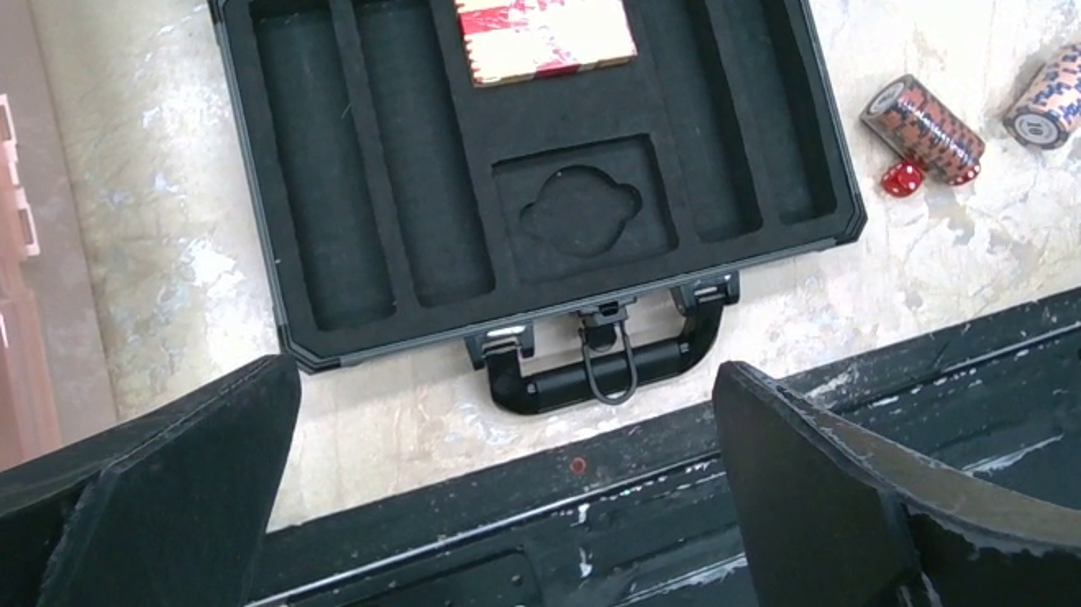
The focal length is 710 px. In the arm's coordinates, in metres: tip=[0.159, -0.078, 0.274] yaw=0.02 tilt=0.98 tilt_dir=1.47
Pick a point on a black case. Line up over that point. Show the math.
Black case: at (673, 159)
Going straight down, the gripper lands at: (441, 354)
Error right in the picture ≈ 0.122 m
Error up in the picture ≈ 0.109 m
Picture right, in the arm's axes = (cos(yaw), sin(yaw)) = (cos(0.02), sin(0.02)) = (1.000, 0.020)
Picture up, in the arm's axes = (-sin(yaw), cos(yaw)) = (-0.020, 1.000)
Move = error right · picture right + error up · picture up = 0.122 · (1.000, 0.020) + 0.109 · (-0.020, 1.000) = (0.120, 0.111) m
New position = tip + move = (0.159, -0.078) + (0.120, 0.111) = (0.279, 0.033) m
Distance to move = √(0.120² + 0.111²) = 0.163 m
Lined up to begin with (within 0.02 m)? 0.163 ≥ 0.02, so no
